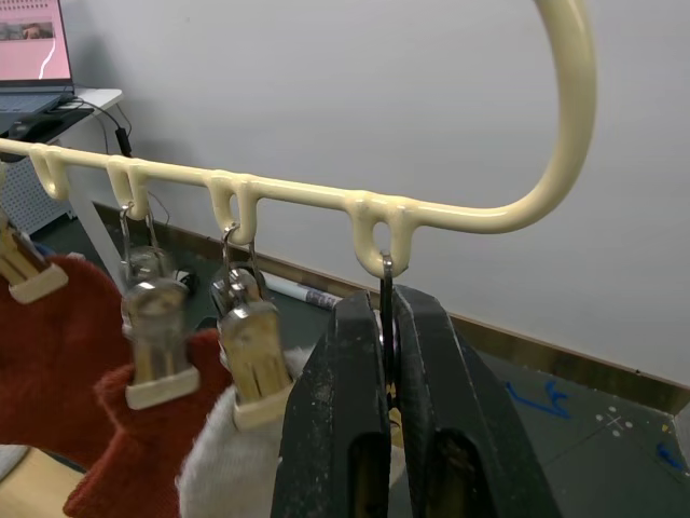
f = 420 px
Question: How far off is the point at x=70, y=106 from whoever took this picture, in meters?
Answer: 0.942 m

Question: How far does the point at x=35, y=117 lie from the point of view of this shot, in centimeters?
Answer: 87.3 cm

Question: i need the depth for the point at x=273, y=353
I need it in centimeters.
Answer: 12.4 cm

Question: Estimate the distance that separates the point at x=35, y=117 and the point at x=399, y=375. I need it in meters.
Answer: 1.077 m

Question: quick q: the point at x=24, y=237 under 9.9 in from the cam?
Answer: yes

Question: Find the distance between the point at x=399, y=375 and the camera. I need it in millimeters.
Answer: 84 mm

